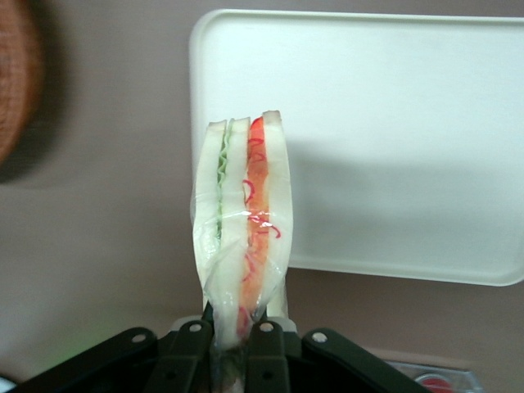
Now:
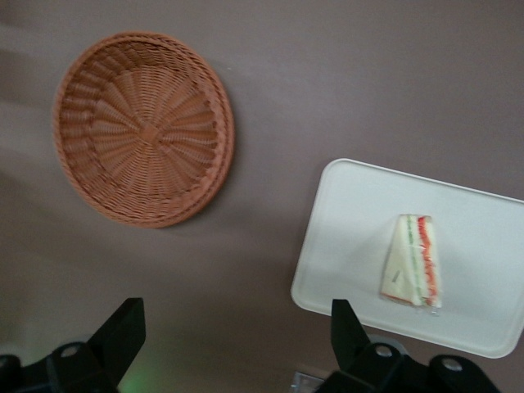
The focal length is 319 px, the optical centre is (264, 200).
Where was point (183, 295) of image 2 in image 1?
[68, 269]
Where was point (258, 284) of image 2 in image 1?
[156, 237]
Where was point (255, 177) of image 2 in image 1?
[101, 77]
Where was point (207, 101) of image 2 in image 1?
out of view
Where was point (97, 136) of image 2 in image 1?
out of view
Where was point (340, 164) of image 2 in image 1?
[219, 26]
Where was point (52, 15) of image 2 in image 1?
out of view
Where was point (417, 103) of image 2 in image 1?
out of view
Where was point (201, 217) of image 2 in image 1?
[50, 156]
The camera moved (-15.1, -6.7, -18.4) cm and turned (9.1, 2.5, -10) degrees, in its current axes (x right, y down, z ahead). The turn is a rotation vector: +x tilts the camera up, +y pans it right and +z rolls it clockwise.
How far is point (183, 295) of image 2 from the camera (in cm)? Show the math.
Same point in image 1: (68, 269)
Lens distortion: small
With the camera's turn undone = (68, 269) rotated by (-9.1, -2.5, 10) degrees = (25, 287)
Disparity in x = 25 - 183 = -158 px
Pixels from centre = 25 - 264 = -239 px
Depth = (focal length * move right - pixels from centre * move ahead) / disparity = (319 * (-15.1) - (-239) * (-18.4)) / (-158) = (-4816.9 - 4397.6) / (-158) = -9214.5 / (-158) = 58.3 cm
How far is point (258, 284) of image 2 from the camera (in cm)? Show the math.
Same point in image 1: (156, 237)
Lens distortion: small
With the camera's turn undone = (156, 237) rotated by (-9.1, -2.5, 10) degrees = (128, 269)
Disparity in x = 128 - 258 = -130 px
Pixels from centre = 128 - 264 = -136 px
Depth = (focal length * move right - pixels from centre * move ahead) / disparity = (319 * (-15.1) - (-136) * (-18.4)) / (-130) = (-4816.9 - 2502.4) / (-130) = -7319.3 / (-130) = 56.3 cm
